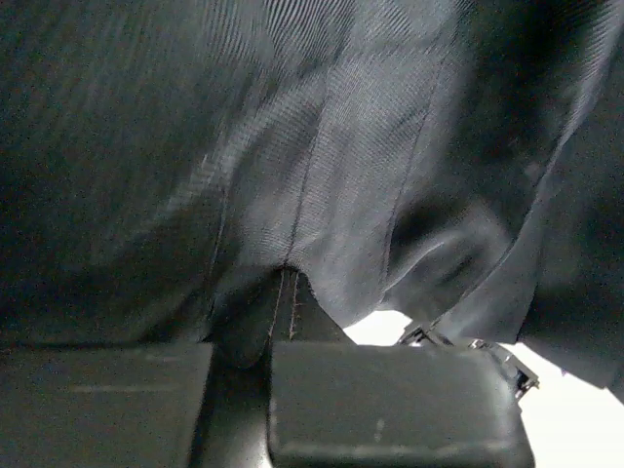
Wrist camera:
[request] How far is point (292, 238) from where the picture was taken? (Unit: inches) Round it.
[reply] 5 in
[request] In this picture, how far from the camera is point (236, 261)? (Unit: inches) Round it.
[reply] 4 in
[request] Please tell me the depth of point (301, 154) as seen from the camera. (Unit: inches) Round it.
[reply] 4 in
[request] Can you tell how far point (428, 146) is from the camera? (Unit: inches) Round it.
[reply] 6 in
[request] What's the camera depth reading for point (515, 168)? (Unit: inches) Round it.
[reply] 6 in
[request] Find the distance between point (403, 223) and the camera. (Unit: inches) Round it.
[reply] 6 in
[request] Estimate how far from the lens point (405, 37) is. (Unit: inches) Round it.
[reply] 4 in
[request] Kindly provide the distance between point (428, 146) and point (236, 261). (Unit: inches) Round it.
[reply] 3 in
